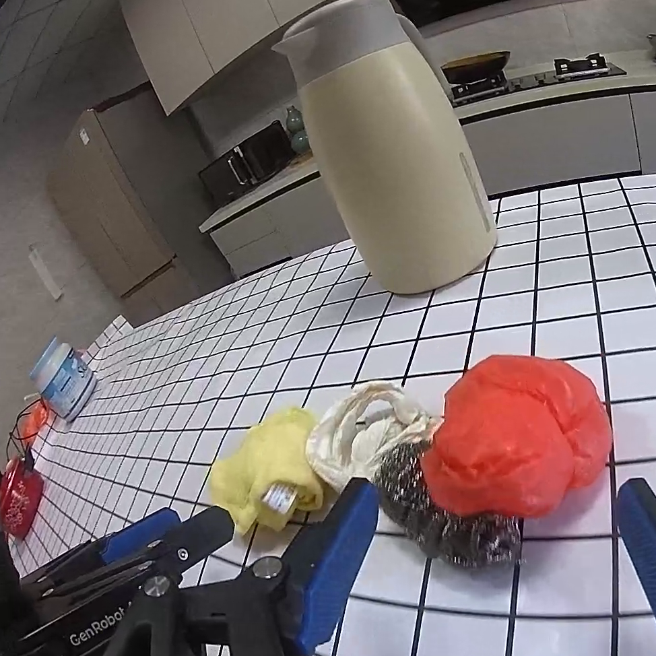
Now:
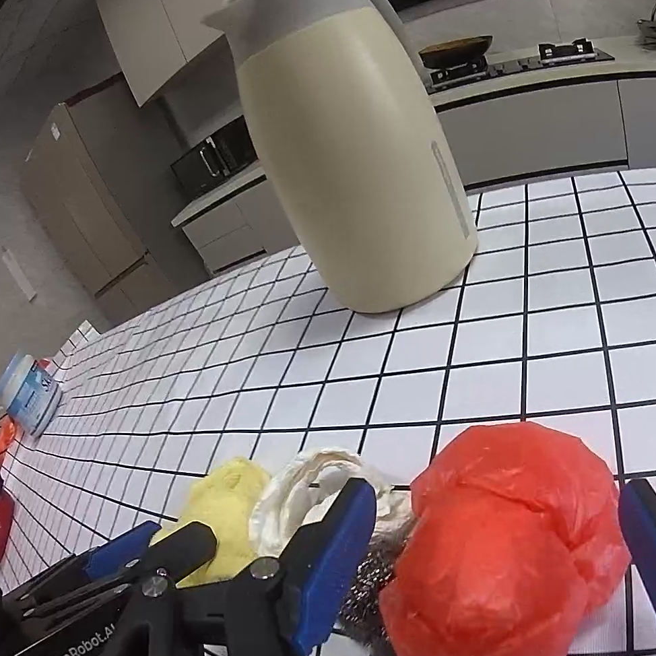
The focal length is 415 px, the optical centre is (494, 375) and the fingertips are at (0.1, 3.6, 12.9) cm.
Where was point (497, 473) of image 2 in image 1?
[510, 377]
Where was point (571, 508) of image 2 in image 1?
[564, 403]
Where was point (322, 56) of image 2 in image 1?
[371, 83]
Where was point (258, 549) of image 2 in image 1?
[314, 462]
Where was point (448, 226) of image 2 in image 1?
[473, 222]
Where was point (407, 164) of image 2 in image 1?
[440, 170]
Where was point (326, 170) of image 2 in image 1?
[375, 173]
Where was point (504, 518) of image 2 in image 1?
[514, 401]
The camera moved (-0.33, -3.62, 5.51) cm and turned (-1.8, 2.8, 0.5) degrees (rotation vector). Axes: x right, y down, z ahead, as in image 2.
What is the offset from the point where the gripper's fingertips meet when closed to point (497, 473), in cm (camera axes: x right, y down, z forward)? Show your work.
In image 1: (510, 377)
Lens distortion: small
Corrected for the turn = (510, 377) rotated by (1.8, -2.8, -0.5) degrees = (490, 364)
Disparity in y = 364 − 473 = -109 px
Pixels from centre = 364 − 375 = -11 px
Depth = (focal length × move down − pixels from centre × move ahead) / disparity = (415 × (-3.62) − (-11) × 5.51) / (-109) = (-1502.3 − (-60.61)) / (-109) = -1441.69 / (-109) = 13.2 cm
Right of the camera = (x − centre x) × depth / focal length = (497 − 494) × 13.2 / 415 = 0.1 cm
Down from the camera = (y − centre y) × depth / focal length = (473 − 375) × 13.2 / 415 = 3.1 cm
Offset = (right, down, depth) − fingertips = (0.1, 3.1, 13.2) − (0.1, 3.6, 12.9) = (0.0, -0.5, 0.3) cm
Is that point where the fingertips would close? yes
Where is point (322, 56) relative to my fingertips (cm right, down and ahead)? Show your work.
In image 1: (371, 83)
Lens distortion: too large to triangulate
Depth ≈ 16.4 cm
Right of the camera ≈ -9.5 cm
Down from the camera ≈ -17.7 cm
Offset = (right, down, depth) − fingertips = (-9.5, -17.7, 16.4) − (0.1, 3.6, 12.9) = (-9.6, -21.3, 3.5) cm
Is that point where the fingertips would close? no
